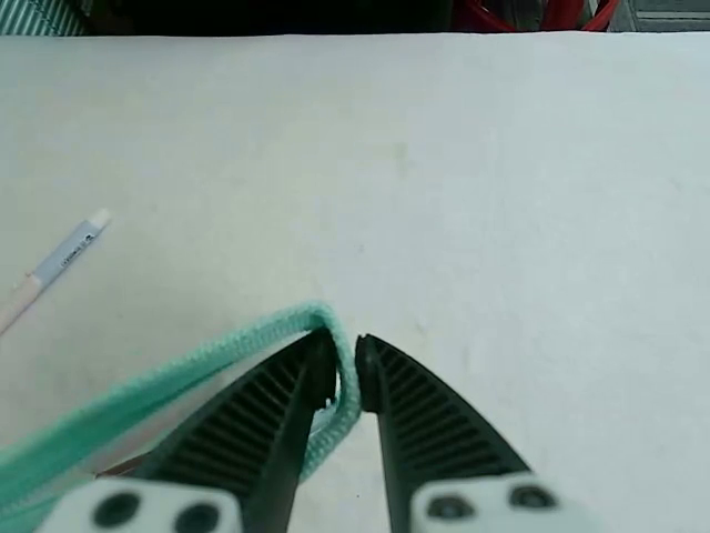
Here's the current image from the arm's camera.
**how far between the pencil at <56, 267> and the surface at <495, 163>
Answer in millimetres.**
Roughly 301 millimetres in a straight line.

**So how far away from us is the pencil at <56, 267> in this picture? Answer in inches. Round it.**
That's 13 inches.

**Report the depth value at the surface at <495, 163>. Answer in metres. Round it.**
Estimated at 0.35 metres.

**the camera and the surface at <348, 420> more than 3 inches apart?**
yes

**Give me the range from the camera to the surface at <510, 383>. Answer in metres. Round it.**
About 0.30 metres.

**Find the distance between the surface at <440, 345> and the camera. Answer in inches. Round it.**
Close to 12 inches.

